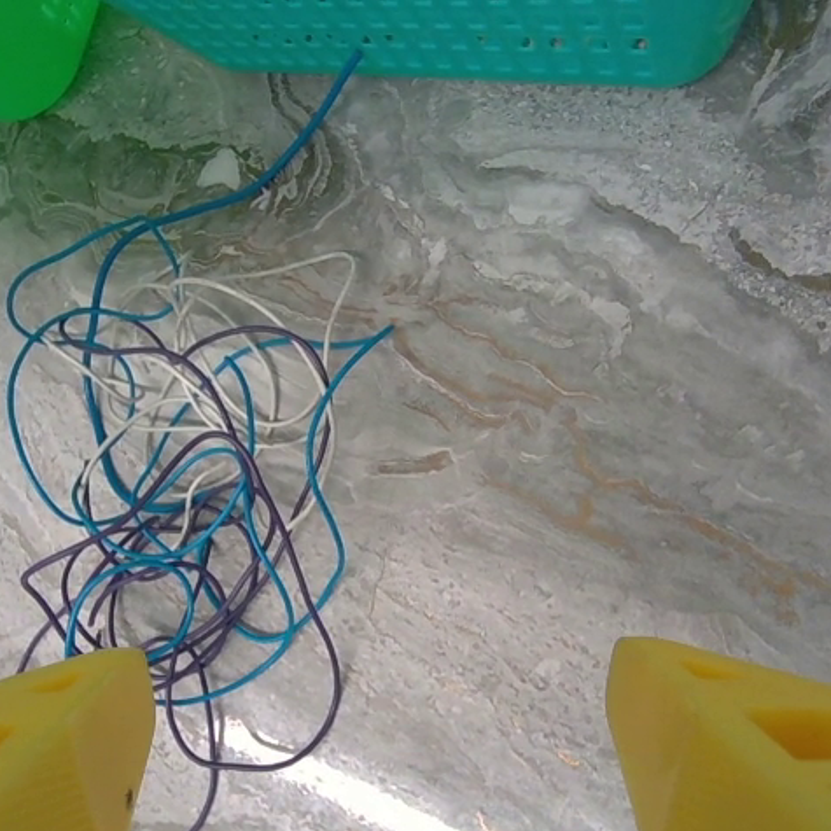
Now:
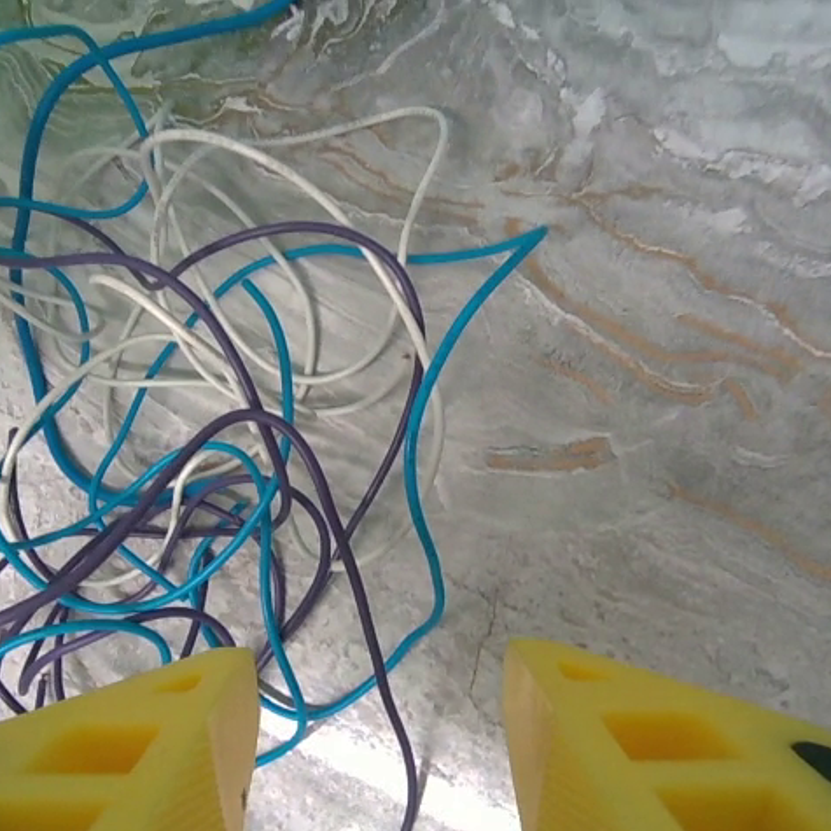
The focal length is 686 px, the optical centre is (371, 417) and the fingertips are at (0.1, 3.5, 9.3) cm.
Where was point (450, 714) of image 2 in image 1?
[358, 632]
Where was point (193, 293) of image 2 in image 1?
[199, 371]
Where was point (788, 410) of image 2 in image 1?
[549, 428]
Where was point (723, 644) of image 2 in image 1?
[515, 573]
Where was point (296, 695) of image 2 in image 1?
[264, 628]
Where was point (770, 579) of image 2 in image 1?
[540, 531]
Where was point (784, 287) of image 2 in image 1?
[546, 354]
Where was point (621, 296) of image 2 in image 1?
[456, 363]
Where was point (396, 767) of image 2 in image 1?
[327, 669]
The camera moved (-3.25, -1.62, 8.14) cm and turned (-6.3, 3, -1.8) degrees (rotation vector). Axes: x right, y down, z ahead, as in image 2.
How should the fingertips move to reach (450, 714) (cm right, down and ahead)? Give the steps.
Same point in image 1: (358, 632)
Lens distortion: small
Corrected for the turn = (358, 632) rotated by (6.3, -3, 1.8) degrees = (317, 551)
Shift in y = 551 - 714 = -163 px
Pixels from centre = 551 - 417 = 134 px
Depth = (focal length × move down - pixels from centre × move ahead) / shift = (686 × (-1.62) - 134 × 8.14) / (-163) = (-1111.32 - 1090.76) / (-163) = -2202.08 / (-163) = 13.5 cm
Right of the camera = (x - centre x) × depth / focal length = (450 - 371) × 13.5 / 686 = 1.6 cm
Down from the camera = (y - centre y) × depth / focal length = (714 - 417) × 13.5 / 686 = 5.8 cm
Offset = (right, down, depth) - fingertips = (1.6, 5.8, 13.5) - (0.1, 3.5, 9.3) = (1.5, 2.3, 4.2) cm
Would closing now pinch that exact spot? no
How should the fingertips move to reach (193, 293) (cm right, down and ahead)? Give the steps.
Same point in image 1: (199, 371)
Lens distortion: small
Corrected for the turn = (199, 371) rotated by (6.3, -3, 1.8) degrees = (160, 287)
Shift in x = 160 - 193 = -33 px
Pixels from centre = 160 - 371 = -211 px
Depth = (focal length × move right - pixels from centre × move ahead) / shift = (686 × (-3.25) - (-211) × 8.14) / (-33) = (-2229.5 - (-1717.54)) / (-33) = -511.96 / (-33) = 15.5 cm
Right of the camera = (x - centre x) × depth / focal length = (193 - 371) × 15.5 / 686 = -4.0 cm
Down from the camera = (y - centre y) × depth / focal length = (293 - 417) × 15.5 / 686 = -2.8 cm
Offset = (right, down, depth) - fingertips = (-4.0, -2.8, 15.5) - (0.1, 3.5, 9.3) = (-4.1, -6.3, 6.2) cm
Would closing now pinch that exact spot? no
